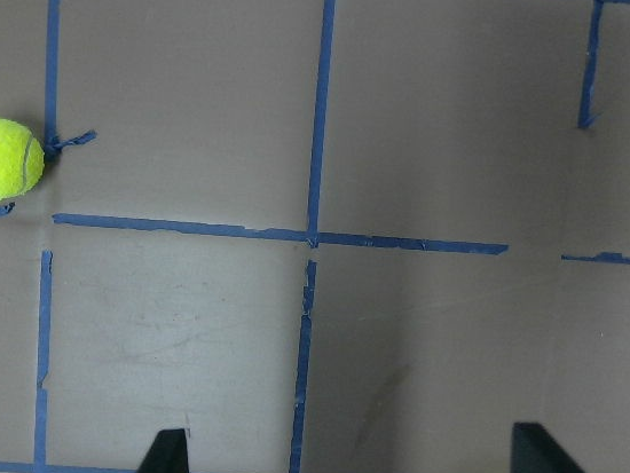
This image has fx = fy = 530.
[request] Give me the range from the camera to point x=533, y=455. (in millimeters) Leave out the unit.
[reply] 132
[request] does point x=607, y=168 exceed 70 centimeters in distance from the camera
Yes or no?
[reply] no
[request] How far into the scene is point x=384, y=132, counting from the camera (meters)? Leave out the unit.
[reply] 0.488
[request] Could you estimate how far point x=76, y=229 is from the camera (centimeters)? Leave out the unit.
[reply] 47.9
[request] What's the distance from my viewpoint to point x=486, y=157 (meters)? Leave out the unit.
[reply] 0.495
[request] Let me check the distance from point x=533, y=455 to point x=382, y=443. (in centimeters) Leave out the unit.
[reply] 40.7
